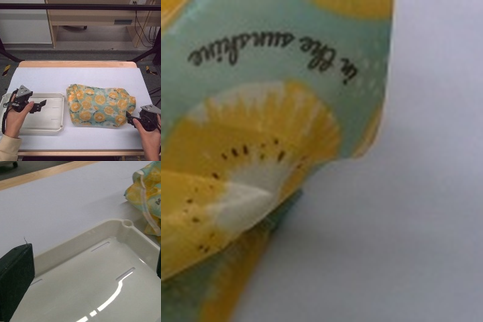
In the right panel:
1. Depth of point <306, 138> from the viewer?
The z-distance from the camera to point <306, 138> is 0.129 meters.
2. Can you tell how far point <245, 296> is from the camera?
From the look of it, point <245, 296> is 0.152 meters from the camera.
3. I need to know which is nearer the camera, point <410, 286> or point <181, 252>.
Measured from the camera, the closer of point <410, 286> and point <181, 252> is point <181, 252>.
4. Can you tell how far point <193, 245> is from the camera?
Relative to the camera, point <193, 245> sits at a depth of 0.126 meters.
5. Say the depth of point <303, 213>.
Measured from the camera, point <303, 213> is 0.166 meters away.
